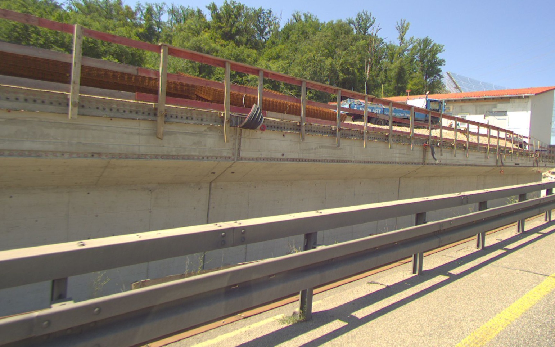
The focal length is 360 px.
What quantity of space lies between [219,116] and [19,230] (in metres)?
4.67

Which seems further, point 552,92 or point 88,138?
point 552,92

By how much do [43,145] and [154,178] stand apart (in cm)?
263

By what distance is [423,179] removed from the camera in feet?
59.0

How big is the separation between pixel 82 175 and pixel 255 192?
4.84 meters

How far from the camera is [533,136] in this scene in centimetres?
2988

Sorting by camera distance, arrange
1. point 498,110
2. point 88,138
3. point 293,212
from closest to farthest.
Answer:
point 88,138, point 293,212, point 498,110

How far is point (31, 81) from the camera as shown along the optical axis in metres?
6.36

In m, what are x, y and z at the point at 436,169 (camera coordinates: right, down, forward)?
(7.93, -0.18, 17.52)

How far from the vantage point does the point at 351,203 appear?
14.3m

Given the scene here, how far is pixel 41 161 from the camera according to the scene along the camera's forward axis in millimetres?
6756

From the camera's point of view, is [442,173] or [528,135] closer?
[442,173]

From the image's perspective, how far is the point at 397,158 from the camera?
14.2m

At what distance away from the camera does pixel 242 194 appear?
10.8 m

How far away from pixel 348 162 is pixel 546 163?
29154 millimetres

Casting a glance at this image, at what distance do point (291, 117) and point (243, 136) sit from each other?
166cm

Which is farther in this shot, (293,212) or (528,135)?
(528,135)

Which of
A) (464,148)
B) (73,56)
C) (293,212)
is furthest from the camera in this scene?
(464,148)

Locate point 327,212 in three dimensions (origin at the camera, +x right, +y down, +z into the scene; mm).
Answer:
(1889, 1413, 13378)

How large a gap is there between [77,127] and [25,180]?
1519mm

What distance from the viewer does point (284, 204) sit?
11.9 metres

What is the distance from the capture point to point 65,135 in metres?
6.82

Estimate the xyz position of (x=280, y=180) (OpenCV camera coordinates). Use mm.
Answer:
(123, 222, 11784)
